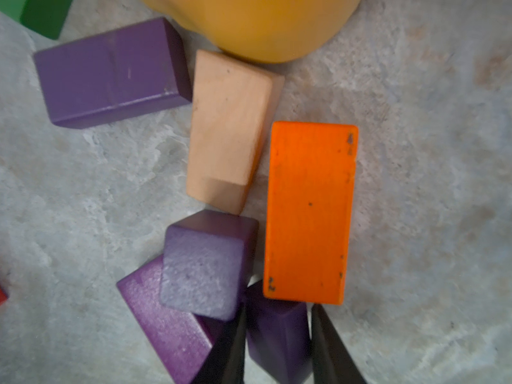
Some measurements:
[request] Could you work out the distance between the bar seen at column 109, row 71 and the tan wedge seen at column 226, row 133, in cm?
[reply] The direct distance between the bar seen at column 109, row 71 and the tan wedge seen at column 226, row 133 works out to 5.2 centimeters.
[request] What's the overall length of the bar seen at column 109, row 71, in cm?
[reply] Based on the photo, the length of the bar seen at column 109, row 71 is estimated at 5.9 centimeters.
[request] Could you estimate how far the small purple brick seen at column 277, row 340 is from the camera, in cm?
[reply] The small purple brick seen at column 277, row 340 sits 7.7 centimeters from the camera.
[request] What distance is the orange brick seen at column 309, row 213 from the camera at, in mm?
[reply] From the lens, the orange brick seen at column 309, row 213 is about 73 millimeters away.
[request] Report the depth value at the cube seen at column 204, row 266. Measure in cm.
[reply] The z-distance from the camera to the cube seen at column 204, row 266 is 7.5 centimeters.
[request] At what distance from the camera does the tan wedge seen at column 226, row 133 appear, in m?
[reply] From where the picture was taken, the tan wedge seen at column 226, row 133 is about 0.085 meters away.
